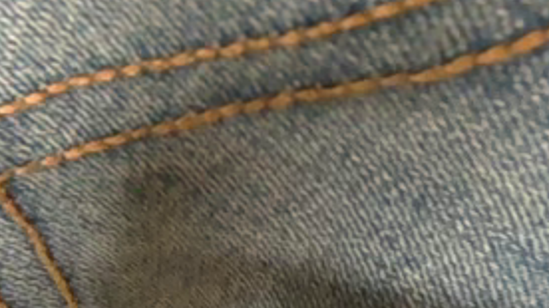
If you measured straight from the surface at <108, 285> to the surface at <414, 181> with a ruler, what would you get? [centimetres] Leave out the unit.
4.1
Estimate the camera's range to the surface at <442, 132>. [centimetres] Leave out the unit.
6.6
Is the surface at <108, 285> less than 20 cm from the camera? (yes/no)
yes
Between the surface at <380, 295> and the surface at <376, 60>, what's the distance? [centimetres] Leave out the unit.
2.7
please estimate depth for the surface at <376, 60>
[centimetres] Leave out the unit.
6.4
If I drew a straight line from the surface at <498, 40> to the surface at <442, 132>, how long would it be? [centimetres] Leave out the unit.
1.0
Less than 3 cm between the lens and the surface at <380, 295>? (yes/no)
no
